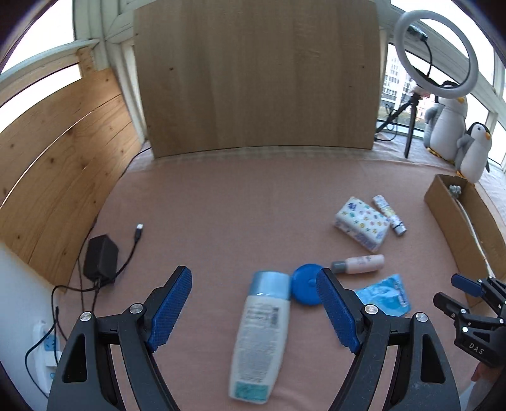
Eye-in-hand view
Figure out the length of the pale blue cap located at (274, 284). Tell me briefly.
It's 4.2 centimetres long.

